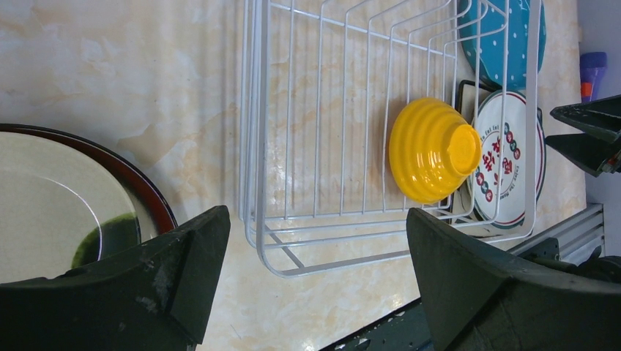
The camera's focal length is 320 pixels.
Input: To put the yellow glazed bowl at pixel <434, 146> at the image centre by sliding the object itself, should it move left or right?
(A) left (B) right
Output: A
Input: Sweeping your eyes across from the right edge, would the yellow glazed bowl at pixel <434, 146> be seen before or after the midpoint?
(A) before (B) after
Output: A
